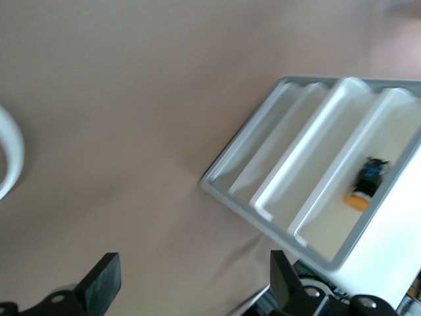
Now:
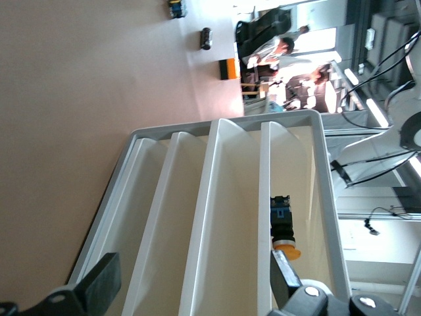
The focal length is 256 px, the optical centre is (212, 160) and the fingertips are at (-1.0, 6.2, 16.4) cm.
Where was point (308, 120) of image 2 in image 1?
out of view
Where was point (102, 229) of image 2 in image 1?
[237, 142]
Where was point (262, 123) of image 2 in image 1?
[385, 88]
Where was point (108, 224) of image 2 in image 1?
[242, 140]
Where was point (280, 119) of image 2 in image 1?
[413, 87]
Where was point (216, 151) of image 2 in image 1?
[331, 105]
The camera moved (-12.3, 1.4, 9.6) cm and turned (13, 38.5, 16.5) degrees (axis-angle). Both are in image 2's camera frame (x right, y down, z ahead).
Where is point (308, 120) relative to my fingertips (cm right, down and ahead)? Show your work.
Same point in image 1: out of view, so can't triangulate
Depth ≈ 34.1 cm
Right of the camera = (x − centre x) × depth / focal length = (308 − 212) × 34.1 / 256 = 12.8 cm
Down from the camera = (y − centre y) × depth / focal length = (120 − 160) × 34.1 / 256 = -5.3 cm
Offset = (right, down, depth) − fingertips = (12.8, -5.3, 34.1) − (-1.0, 6.2, 16.4) = (13.8, -11.5, 17.7) cm
Between the fingers? no
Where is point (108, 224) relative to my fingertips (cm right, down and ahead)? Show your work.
Same point in image 1: (242, 140)
Lens distortion: small
Without the rotation = (242, 140) rotated by (-13, -38.5, -16.5) degrees = (56, 221)
Shift in x = 56 − 108 = -52 px
Pixels from centre = 56 − 212 = -156 px
Depth = (focal length × move right − pixels from centre × move ahead) / shift = (256 × (-12.3) − (-156) × 9.6) / (-52) = (-3148.8 − (-1497.6)) / (-52) = -1651.2 / (-52) = 31.8 cm
Right of the camera = (x − centre x) × depth / focal length = (108 − 212) × 31.8 / 256 = -12.9 cm
Down from the camera = (y − centre y) × depth / focal length = (224 − 160) × 31.8 / 256 = 8.0 cm
Offset = (right, down, depth) − fingertips = (-12.9, 8.0, 31.8) − (-1.0, 6.2, 16.4) = (-11.9, 1.8, 15.4) cm
Between the fingers? no
